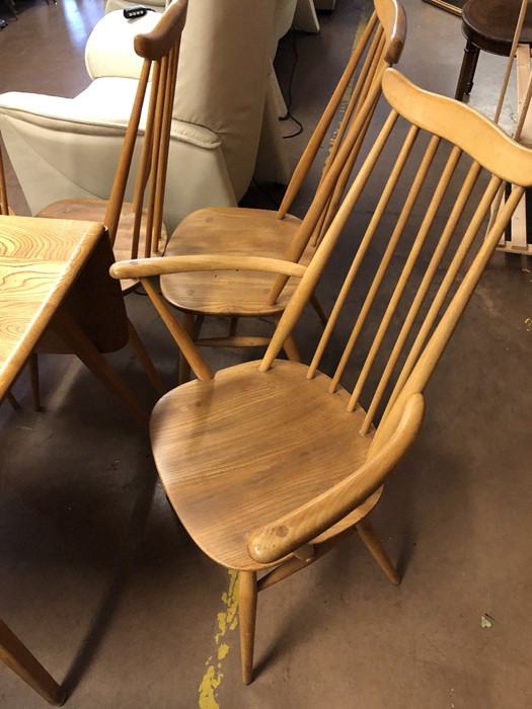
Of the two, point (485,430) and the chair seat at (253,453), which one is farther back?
Point (485,430)

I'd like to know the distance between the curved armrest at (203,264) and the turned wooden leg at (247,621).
~0.69 meters

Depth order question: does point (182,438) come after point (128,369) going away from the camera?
No

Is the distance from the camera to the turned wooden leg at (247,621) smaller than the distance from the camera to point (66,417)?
Yes

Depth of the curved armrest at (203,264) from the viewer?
~1.41 meters

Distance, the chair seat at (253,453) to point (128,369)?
~0.79 meters

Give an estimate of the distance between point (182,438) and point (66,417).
~0.67 meters

